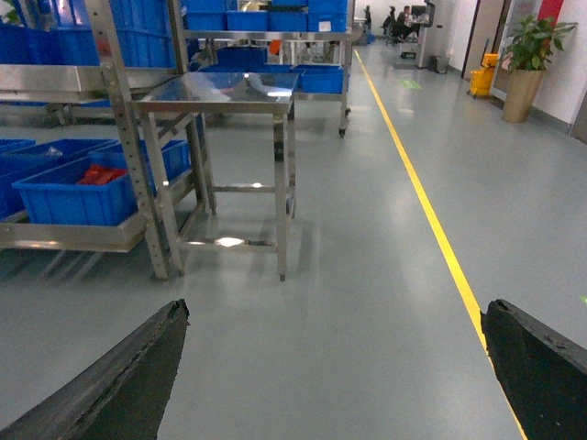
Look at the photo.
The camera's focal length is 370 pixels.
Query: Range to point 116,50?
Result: about 115 cm
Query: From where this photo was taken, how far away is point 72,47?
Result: about 148 cm
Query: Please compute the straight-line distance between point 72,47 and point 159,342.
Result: about 182 cm
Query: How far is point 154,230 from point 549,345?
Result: about 155 cm
